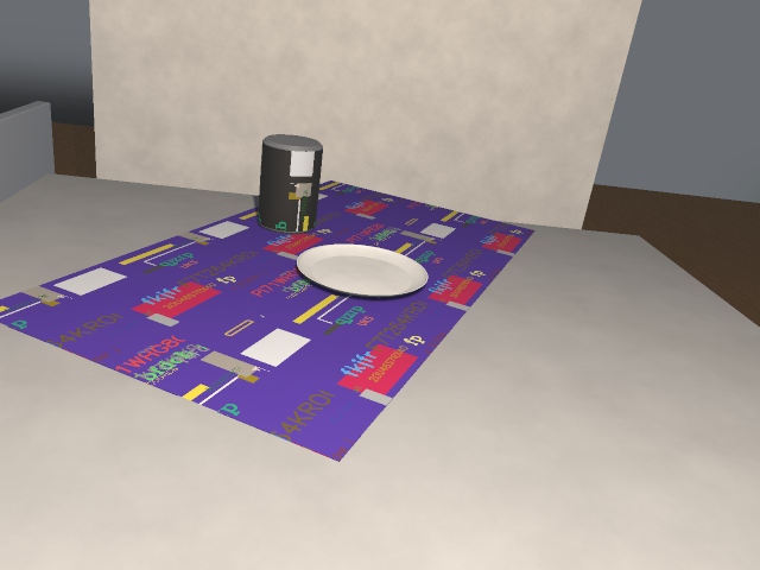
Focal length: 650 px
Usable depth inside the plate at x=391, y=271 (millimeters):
8
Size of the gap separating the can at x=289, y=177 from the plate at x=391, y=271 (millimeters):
65
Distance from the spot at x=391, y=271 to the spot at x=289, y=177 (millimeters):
171
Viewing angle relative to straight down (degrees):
67
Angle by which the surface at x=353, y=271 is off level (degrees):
0
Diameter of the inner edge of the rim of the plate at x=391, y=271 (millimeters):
141
